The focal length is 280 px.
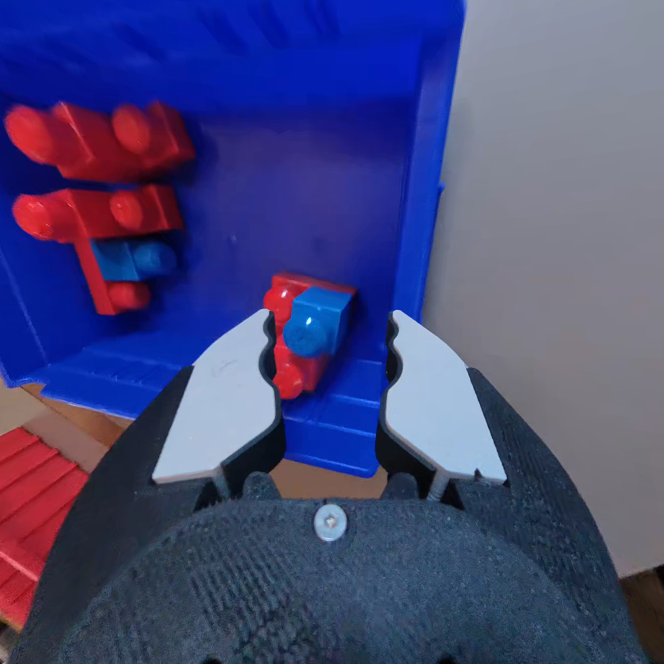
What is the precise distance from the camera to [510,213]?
0.17 meters

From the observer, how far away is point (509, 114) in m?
0.16

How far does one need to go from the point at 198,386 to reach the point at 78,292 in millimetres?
248

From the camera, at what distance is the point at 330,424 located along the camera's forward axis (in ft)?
0.58

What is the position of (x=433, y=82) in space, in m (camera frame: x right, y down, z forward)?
(0.045, -0.110, 0.123)

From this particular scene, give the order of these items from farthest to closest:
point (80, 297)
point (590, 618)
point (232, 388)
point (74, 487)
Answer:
point (74, 487) > point (80, 297) > point (232, 388) > point (590, 618)

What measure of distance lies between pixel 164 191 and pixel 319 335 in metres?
0.18

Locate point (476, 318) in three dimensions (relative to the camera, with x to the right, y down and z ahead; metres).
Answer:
(0.105, -0.010, 0.202)

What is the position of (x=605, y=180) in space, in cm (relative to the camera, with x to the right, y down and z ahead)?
(15.3, -8.5, 15.6)

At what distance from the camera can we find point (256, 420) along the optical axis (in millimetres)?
73

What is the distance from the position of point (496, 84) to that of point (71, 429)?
1.769ft

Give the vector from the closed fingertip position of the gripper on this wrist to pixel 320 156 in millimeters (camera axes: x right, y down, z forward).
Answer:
(-8, -110, 44)

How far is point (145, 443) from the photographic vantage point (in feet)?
0.22

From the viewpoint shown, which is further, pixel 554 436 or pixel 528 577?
pixel 554 436

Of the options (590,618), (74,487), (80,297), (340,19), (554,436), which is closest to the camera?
(590,618)

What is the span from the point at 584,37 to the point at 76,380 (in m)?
0.38

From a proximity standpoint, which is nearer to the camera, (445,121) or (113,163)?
(445,121)

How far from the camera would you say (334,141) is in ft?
0.60

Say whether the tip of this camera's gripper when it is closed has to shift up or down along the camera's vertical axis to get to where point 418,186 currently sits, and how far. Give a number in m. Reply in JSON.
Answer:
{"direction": "up", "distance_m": 0.064}

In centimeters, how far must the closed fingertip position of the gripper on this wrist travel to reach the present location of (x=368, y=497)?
24.9

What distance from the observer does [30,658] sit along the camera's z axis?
0.04 metres

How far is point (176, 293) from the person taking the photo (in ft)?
0.86

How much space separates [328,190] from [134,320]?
238 millimetres

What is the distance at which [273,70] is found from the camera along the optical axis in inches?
5.91

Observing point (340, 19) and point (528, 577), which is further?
point (340, 19)

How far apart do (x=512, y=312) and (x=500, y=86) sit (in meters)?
0.13

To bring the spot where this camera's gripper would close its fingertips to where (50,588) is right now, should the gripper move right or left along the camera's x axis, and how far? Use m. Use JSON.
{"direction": "left", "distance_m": 0.045}
